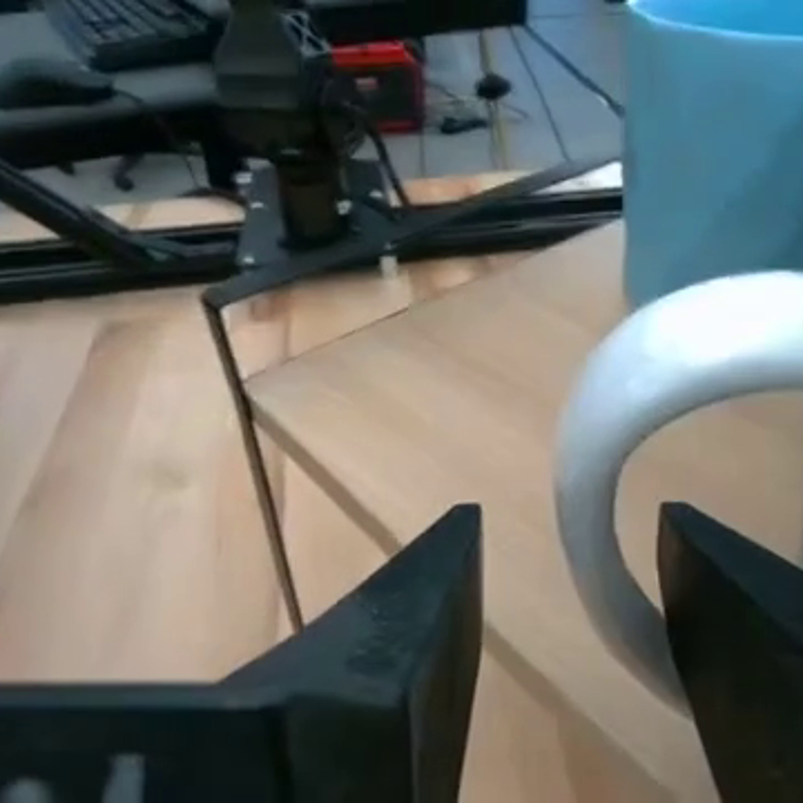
range to the white handle from gripper tips: 4.1cm
